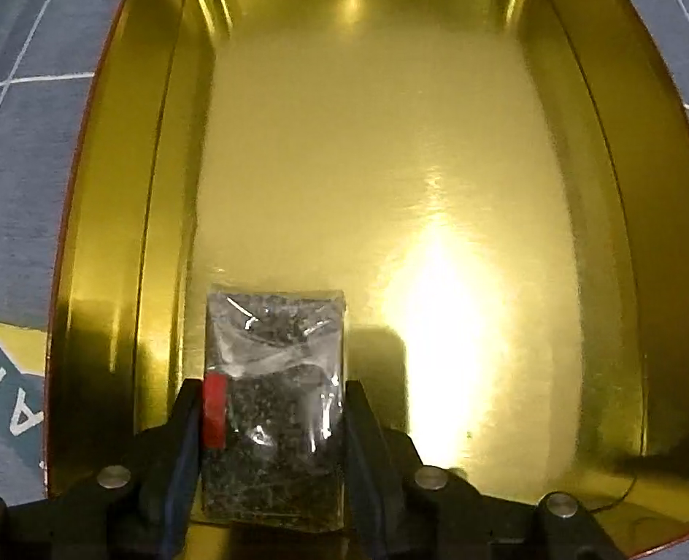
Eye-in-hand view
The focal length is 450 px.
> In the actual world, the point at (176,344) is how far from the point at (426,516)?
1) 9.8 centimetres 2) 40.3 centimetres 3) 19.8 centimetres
1
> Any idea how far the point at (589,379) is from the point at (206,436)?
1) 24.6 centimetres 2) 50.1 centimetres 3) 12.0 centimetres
3
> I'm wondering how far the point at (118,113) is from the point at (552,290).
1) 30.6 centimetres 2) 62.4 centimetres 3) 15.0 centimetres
3
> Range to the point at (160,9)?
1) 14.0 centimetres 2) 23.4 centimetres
1
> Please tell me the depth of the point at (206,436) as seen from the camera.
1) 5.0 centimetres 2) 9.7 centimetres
2
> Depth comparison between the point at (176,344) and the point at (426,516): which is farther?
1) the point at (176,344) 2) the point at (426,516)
1
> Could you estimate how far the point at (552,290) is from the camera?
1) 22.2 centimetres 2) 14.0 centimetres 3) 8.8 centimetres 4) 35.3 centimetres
2
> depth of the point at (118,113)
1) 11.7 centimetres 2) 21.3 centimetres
1
